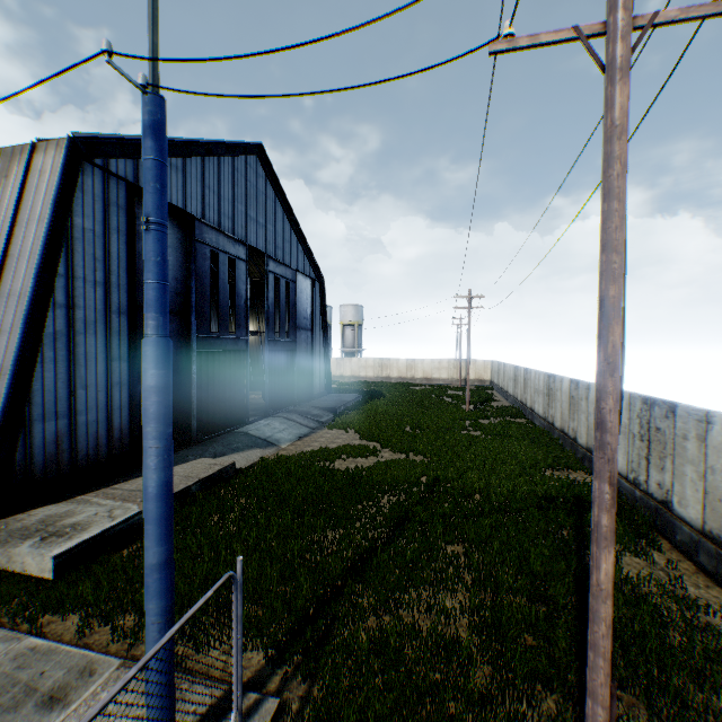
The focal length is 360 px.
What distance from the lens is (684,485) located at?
30.0 ft

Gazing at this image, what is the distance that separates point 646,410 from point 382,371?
44.0 metres

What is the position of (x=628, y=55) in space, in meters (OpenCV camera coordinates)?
(2.61, -2.97, 3.52)

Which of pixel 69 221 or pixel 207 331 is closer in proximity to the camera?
pixel 69 221

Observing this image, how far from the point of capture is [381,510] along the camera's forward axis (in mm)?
11195

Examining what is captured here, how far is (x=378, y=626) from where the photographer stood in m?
6.46

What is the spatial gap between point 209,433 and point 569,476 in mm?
16435

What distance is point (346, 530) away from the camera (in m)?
9.52

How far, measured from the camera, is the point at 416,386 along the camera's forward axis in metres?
48.9

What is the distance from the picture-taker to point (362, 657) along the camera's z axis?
5.88m

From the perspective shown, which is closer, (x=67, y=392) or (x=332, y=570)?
(x=332, y=570)

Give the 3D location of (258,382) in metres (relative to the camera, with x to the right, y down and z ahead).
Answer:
(-10.66, 2.30, 37.69)

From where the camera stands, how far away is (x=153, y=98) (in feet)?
12.9

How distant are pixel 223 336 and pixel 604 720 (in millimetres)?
18601

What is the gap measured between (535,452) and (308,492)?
10.8 m

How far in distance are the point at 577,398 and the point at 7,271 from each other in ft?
71.4

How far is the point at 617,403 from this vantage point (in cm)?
363

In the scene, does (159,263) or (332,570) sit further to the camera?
(332,570)

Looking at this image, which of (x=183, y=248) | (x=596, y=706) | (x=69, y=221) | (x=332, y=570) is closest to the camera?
(x=596, y=706)

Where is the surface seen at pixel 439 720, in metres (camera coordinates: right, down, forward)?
(1.02, 4.66, 4.68)

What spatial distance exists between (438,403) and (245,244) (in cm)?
2053

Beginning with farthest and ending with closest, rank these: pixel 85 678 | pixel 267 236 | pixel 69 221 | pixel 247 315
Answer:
pixel 267 236
pixel 247 315
pixel 69 221
pixel 85 678

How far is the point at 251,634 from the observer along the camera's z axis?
21.4 feet
